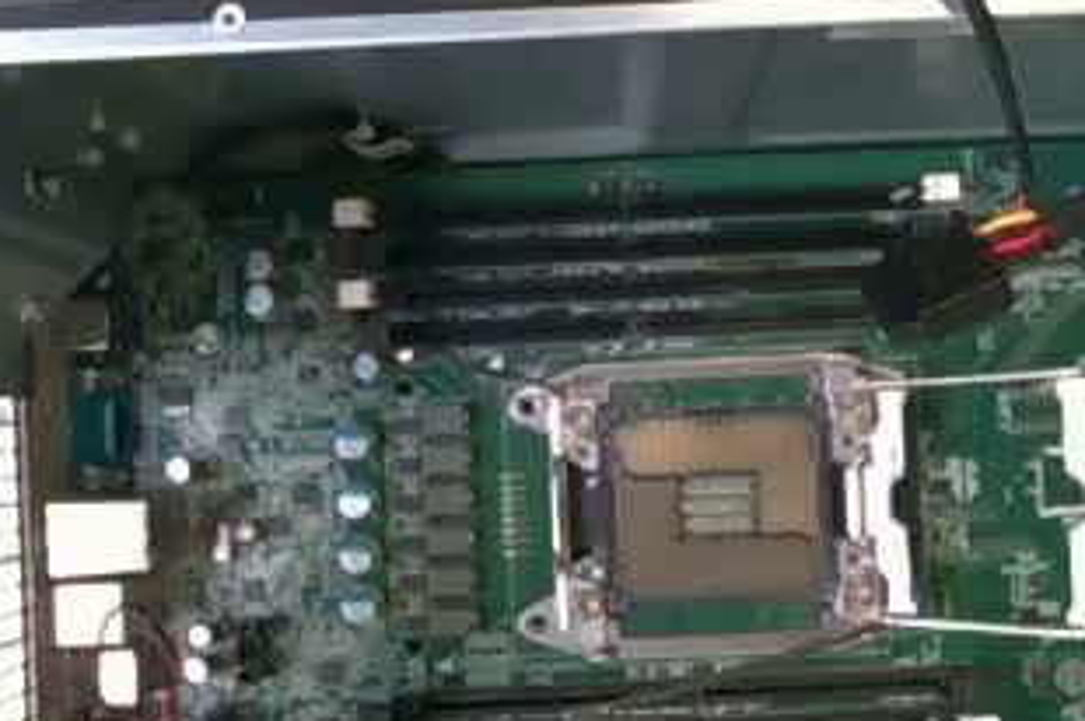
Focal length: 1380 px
Question: Verify: width of the square silver processor chip at (726,523) > 0.1 meters?
Answer: Nope

